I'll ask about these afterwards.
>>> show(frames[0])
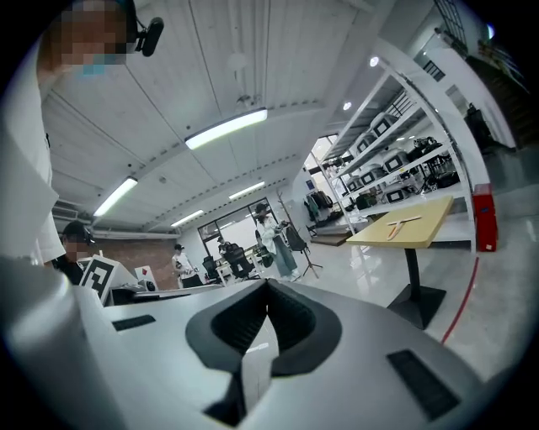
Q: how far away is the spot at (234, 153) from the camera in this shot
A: It's 2.51 m away.
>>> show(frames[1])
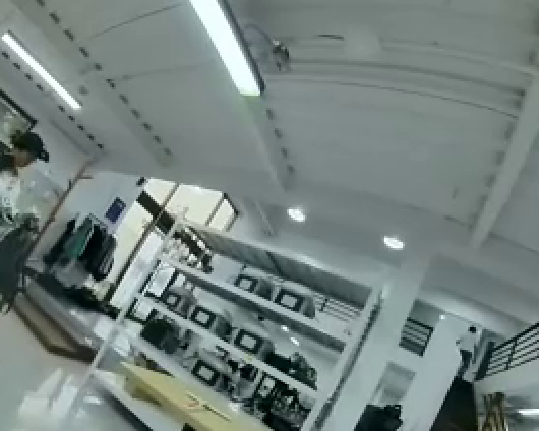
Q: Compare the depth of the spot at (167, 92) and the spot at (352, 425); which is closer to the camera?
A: The spot at (352, 425), it seems.
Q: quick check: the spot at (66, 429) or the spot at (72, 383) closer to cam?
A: The spot at (66, 429) is the nearer one.
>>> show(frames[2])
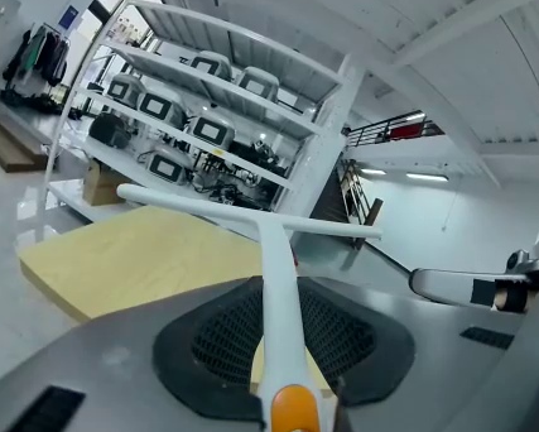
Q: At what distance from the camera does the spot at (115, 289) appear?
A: Its depth is about 0.28 m.
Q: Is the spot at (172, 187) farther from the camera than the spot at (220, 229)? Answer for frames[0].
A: No.
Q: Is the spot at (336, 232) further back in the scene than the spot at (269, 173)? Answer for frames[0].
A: No.
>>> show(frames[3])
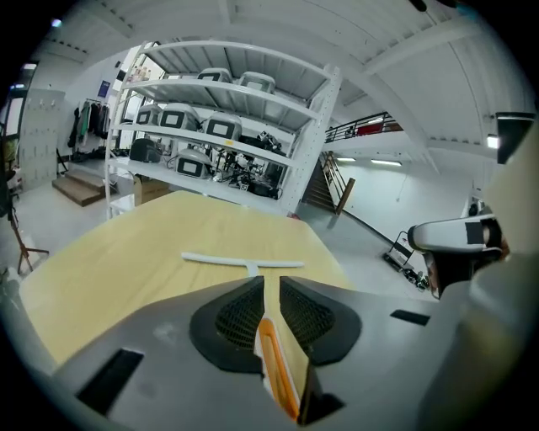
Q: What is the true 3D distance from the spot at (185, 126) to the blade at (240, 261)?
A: approx 1.22 m
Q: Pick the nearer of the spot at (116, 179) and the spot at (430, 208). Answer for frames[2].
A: That's the spot at (116, 179).
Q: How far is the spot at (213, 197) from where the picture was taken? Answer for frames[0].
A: Roughly 3.62 m from the viewpoint.
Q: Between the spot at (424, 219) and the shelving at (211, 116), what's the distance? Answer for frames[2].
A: Close to 5.26 m.
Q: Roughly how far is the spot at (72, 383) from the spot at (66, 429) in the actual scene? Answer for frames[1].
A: Close to 0.86 m.
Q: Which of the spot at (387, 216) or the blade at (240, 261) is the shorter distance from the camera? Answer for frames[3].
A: It looks like the blade at (240, 261) is nearer.
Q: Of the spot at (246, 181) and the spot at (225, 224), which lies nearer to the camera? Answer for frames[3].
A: It looks like the spot at (225, 224) is nearer.
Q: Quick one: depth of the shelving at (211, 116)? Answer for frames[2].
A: The shelving at (211, 116) sits about 1.24 m away.
